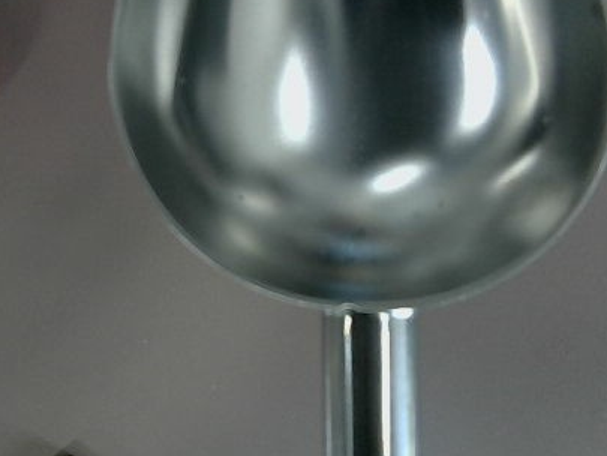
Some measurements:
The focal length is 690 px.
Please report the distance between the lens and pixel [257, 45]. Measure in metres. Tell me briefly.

Along the camera's viewing axis, pixel [257, 45] is 0.13 metres out.

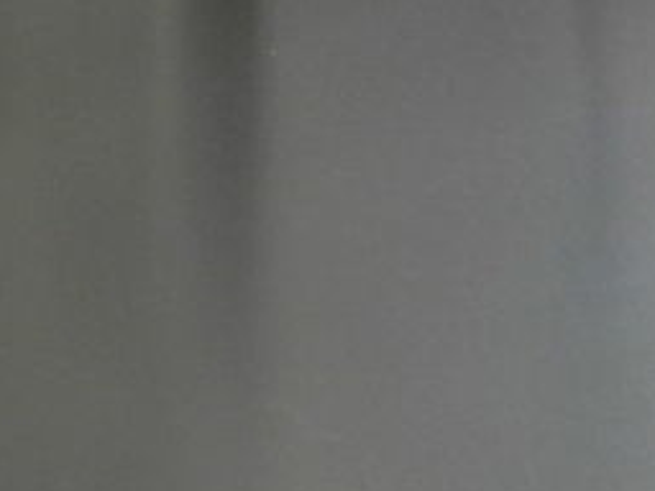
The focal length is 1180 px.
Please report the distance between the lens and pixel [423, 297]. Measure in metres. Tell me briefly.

Along the camera's viewing axis, pixel [423, 297] is 0.35 metres out.

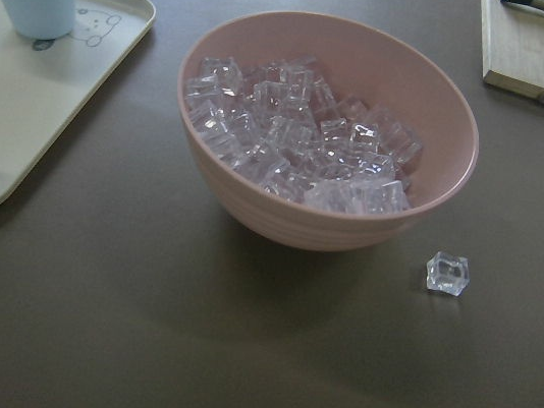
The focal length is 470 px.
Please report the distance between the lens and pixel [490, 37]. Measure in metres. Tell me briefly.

Along the camera's viewing axis, pixel [490, 37] is 0.56 metres out.

